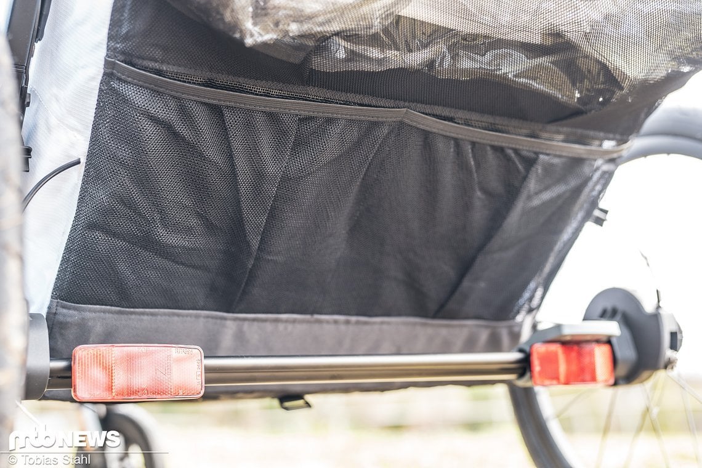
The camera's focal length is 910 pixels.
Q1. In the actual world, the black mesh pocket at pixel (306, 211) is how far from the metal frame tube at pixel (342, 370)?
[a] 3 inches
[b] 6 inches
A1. b

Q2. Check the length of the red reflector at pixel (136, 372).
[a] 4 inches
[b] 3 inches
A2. a

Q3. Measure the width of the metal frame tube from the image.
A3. 1 inch

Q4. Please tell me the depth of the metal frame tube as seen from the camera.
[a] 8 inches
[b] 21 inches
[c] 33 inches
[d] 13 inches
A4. c

